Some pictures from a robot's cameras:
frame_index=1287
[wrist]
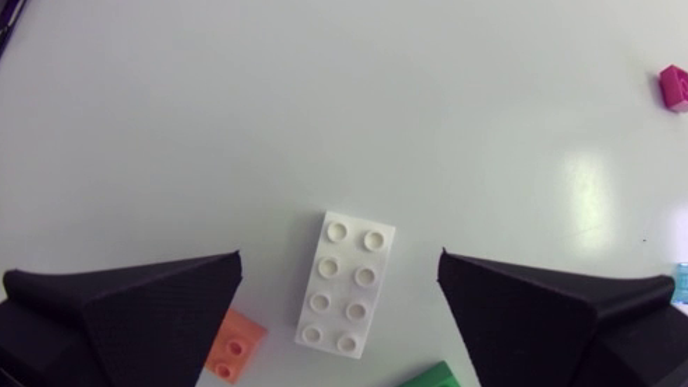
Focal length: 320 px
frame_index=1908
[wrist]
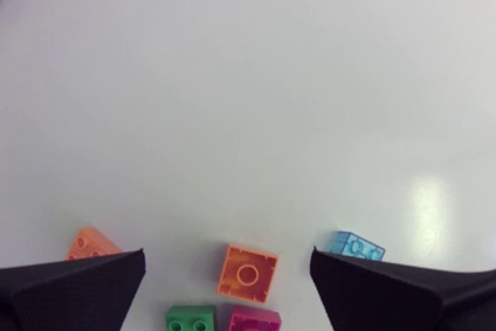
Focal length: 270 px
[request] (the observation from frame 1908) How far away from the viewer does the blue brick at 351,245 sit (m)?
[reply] 0.152
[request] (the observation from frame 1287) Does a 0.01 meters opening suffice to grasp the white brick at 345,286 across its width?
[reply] no
